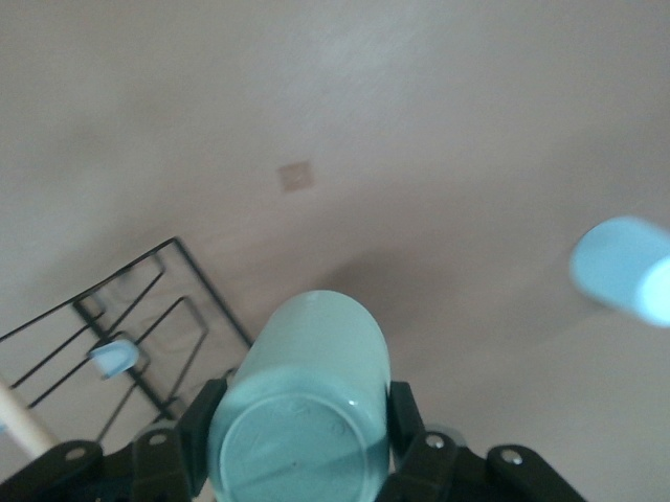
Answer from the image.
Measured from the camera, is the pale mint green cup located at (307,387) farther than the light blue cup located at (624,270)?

No.

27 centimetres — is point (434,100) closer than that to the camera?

No.

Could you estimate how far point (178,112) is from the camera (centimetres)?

35.3 centimetres.

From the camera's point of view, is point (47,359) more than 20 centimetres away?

Yes.

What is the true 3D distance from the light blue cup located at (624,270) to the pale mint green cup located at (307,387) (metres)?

0.300 metres.

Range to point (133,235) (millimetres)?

385 millimetres.

